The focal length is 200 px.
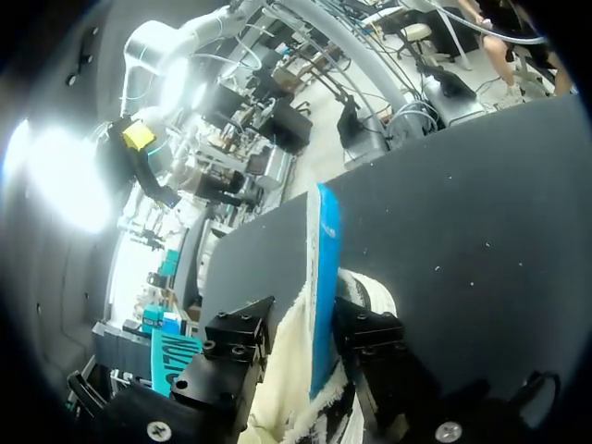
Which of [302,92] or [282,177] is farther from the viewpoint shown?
[302,92]

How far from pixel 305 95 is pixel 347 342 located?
3551 mm

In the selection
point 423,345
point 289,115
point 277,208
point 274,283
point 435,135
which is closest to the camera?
point 423,345

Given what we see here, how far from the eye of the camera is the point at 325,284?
84mm

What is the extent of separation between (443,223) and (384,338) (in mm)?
111

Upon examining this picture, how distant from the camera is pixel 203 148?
171.3 cm

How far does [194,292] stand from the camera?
3.412ft

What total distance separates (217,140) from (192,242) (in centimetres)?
155.4

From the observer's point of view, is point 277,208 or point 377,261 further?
point 277,208

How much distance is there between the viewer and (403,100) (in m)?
0.668

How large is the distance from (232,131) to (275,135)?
1.769ft

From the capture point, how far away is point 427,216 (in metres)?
0.140

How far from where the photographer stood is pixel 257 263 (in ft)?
1.096

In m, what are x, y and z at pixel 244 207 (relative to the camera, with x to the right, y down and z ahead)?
(-0.770, -0.269, 2.525)

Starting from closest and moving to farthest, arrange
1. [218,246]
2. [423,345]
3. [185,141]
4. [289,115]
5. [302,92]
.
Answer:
[423,345] → [218,246] → [185,141] → [289,115] → [302,92]

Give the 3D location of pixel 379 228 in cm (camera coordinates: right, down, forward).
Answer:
(7.3, 0.0, 17.6)

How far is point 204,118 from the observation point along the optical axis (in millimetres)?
1799

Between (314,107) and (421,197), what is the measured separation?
266.7 centimetres

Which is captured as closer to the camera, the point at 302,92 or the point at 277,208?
the point at 277,208

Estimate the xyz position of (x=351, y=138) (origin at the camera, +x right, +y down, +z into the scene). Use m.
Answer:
(0.259, -0.468, 0.925)

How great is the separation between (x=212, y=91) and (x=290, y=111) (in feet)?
3.042

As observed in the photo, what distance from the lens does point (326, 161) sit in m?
1.596

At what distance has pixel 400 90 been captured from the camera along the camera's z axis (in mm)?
666
